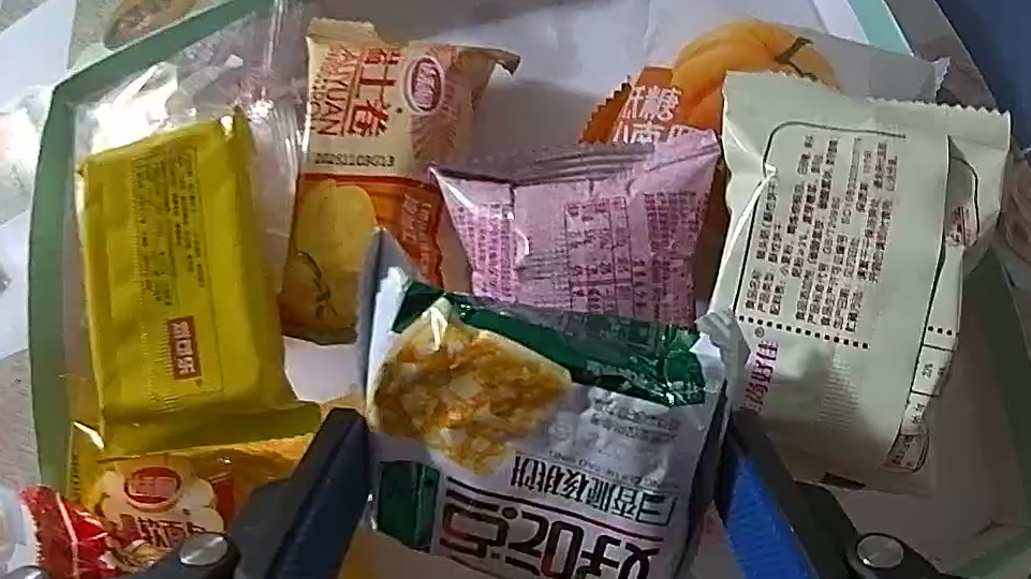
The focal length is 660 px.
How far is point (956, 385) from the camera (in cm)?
16.5
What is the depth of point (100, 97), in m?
0.196
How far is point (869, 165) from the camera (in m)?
0.119
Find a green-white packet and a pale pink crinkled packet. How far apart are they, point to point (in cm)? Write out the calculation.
Green-white packet: at (542, 435), depth ~ 10.4 cm
Pale pink crinkled packet: at (586, 229), depth ~ 13.1 cm
Gap in the image plane ~ 3.5 cm
Depth gap = 13.1 - 10.4 = 2.7 cm
Distance = sqrt(gap in the image plane**2 + depth gap**2) = sqrt(3.5**2 + 2.7**2) = 4.4 cm
